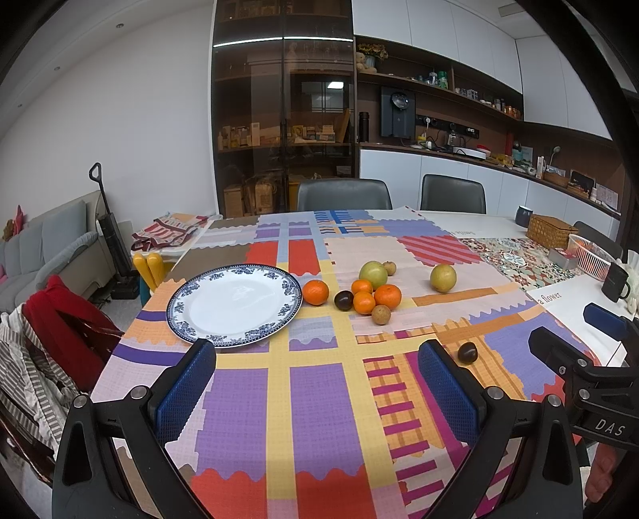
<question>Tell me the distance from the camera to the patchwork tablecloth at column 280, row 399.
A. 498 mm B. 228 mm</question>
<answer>B</answer>
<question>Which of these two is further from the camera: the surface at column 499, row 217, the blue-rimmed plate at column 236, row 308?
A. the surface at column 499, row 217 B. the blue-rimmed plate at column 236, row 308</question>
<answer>A</answer>
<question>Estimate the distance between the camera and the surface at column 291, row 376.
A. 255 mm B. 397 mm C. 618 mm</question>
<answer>A</answer>
